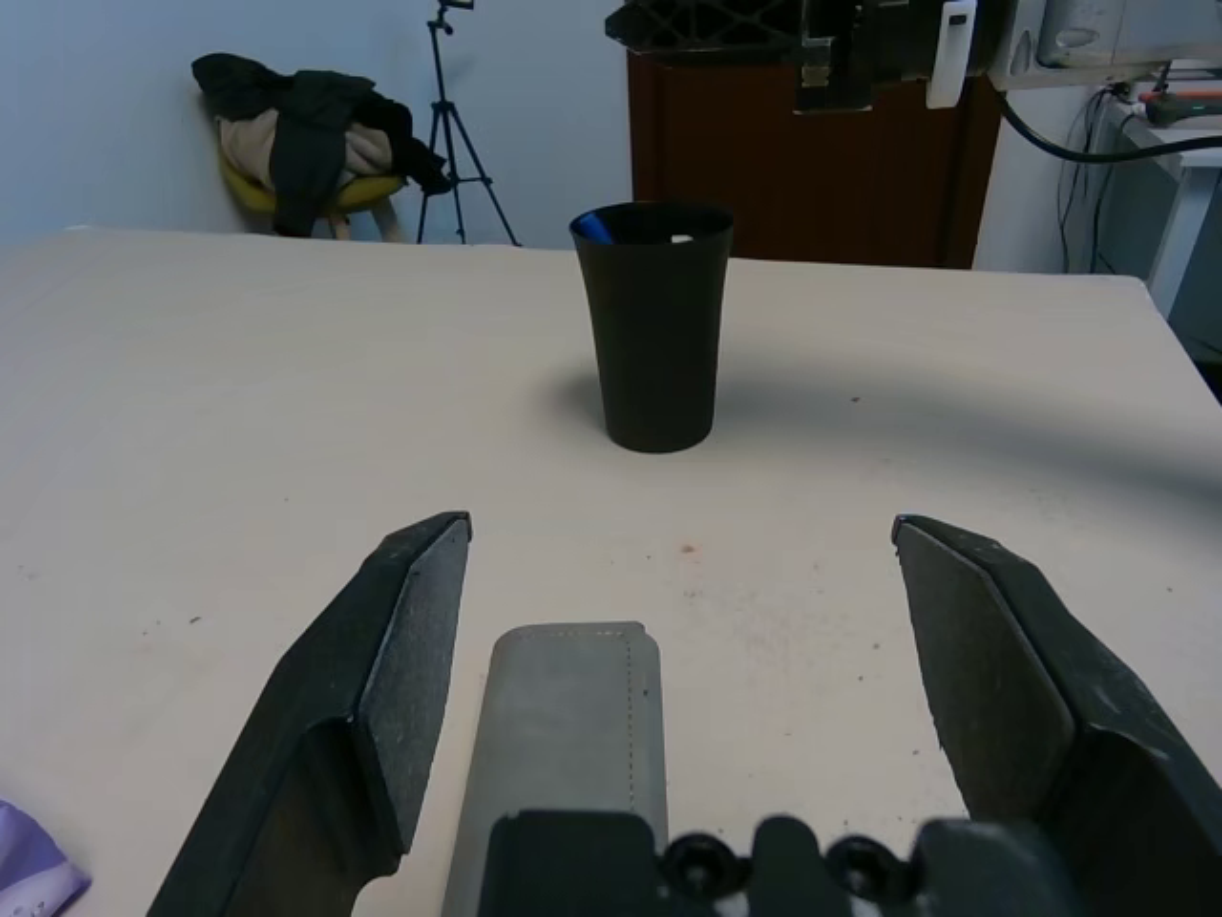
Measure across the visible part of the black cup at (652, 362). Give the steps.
True size ≈ 13.2 cm
Edges: (652, 203), (652, 451)
Apparent size = 451 - 203 = 248 px
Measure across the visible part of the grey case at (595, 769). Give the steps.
True size ≈ 5.7 cm
Edges: (470, 769), (663, 769)
Apparent size = 663 - 470 = 193 px
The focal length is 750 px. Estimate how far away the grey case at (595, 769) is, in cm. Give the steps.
Depth = focal length · true size / apparent size = 750 · 5.7 / 193 = 22.2 cm
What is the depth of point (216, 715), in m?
0.271
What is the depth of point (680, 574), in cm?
32.0
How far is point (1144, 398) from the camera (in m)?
0.413
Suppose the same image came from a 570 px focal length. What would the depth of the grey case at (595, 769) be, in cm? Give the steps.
Depth = focal length · true size / apparent size = 570 · 5.7 / 193 = 16.8 cm
